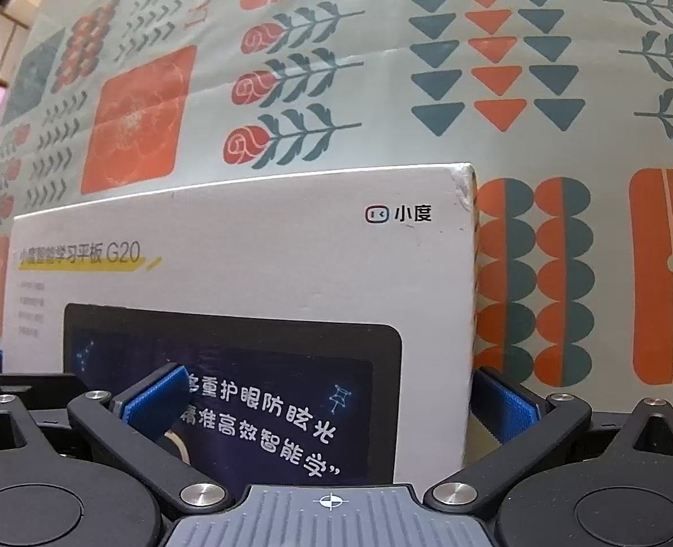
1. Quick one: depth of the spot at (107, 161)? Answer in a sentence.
From the lens, the spot at (107, 161) is about 0.274 metres away.
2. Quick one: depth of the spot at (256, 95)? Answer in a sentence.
The distance from the camera to the spot at (256, 95) is 0.234 metres.
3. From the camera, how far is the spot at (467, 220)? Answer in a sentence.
The spot at (467, 220) lies at roughly 0.106 metres from the camera.
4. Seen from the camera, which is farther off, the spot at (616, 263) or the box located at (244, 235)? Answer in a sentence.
Between the spot at (616, 263) and the box located at (244, 235), the one lying at greater depth is the spot at (616, 263).
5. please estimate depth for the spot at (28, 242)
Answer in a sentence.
In this image, the depth of the spot at (28, 242) is roughly 0.176 metres.
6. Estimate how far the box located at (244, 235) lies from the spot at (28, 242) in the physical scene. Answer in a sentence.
Taking depth into account, the spot at (28, 242) and the box located at (244, 235) are 0.138 metres apart.
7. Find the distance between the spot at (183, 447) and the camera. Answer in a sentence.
Looking through the camera, the spot at (183, 447) is about 0.131 metres away.
